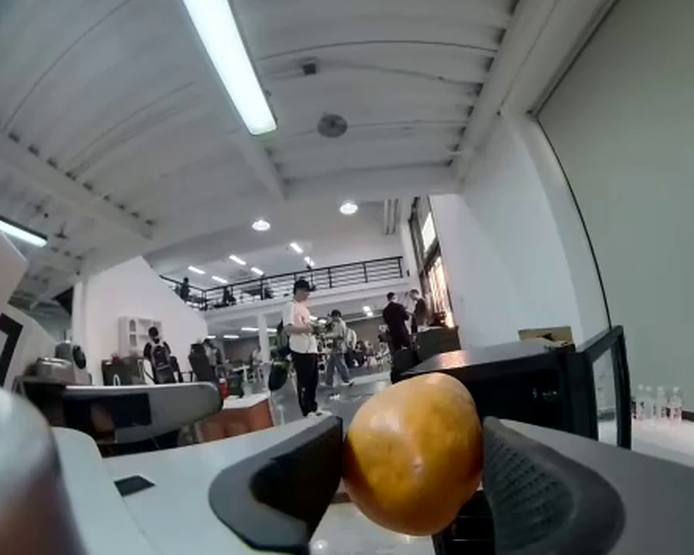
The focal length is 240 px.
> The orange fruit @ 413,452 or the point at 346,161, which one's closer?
the orange fruit @ 413,452
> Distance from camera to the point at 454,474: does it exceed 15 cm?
no
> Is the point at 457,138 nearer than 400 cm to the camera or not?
yes
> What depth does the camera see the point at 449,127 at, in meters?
~2.054 m
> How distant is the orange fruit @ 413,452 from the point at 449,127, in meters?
~2.718 m
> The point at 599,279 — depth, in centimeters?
~97.3 cm
